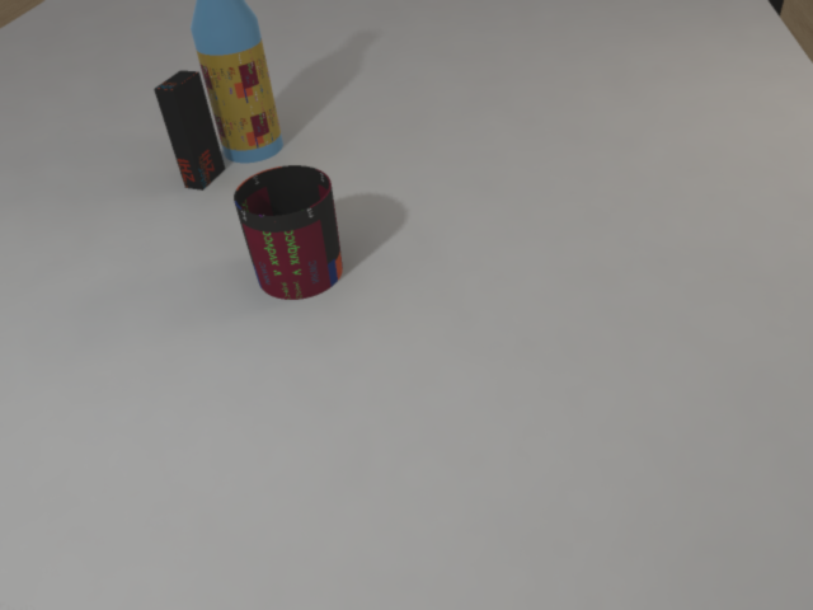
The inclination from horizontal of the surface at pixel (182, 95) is 89 deg.
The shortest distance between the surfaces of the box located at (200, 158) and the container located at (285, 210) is 14.9 centimetres.
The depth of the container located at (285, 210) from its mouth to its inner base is 7.7 centimetres.
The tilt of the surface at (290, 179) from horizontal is 89 deg.
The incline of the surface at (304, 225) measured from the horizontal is 89 deg.
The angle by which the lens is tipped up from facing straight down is 50 deg.
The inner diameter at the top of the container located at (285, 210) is 7.3 centimetres.
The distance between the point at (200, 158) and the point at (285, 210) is 15.9 centimetres.
